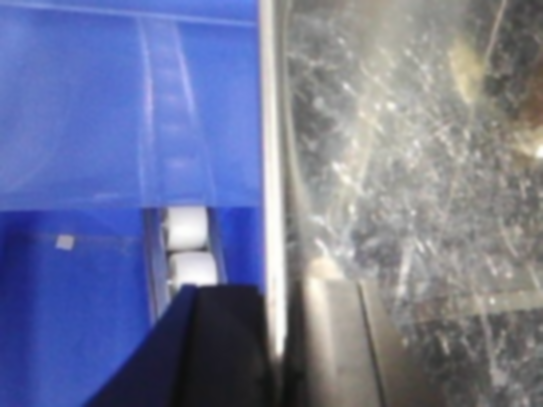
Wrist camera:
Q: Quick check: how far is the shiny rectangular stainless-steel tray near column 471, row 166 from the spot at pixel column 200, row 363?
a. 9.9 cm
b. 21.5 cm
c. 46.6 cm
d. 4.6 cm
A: a
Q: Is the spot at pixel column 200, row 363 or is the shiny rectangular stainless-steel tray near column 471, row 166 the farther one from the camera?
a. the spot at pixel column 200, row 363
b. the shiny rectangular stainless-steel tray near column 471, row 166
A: b
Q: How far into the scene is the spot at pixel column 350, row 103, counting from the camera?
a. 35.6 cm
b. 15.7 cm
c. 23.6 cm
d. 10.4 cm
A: b
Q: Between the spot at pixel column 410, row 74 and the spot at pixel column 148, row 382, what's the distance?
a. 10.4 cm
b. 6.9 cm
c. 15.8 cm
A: a
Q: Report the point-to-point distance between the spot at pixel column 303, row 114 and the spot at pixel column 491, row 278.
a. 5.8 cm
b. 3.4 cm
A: a
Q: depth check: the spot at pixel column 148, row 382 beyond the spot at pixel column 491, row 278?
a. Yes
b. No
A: b
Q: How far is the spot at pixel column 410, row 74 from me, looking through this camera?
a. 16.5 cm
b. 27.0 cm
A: a
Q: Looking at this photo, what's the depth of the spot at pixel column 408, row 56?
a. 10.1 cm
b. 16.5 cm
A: b
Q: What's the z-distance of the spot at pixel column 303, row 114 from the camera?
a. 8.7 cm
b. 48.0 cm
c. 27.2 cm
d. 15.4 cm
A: d
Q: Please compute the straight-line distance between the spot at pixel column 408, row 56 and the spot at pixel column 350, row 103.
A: 2.1 cm
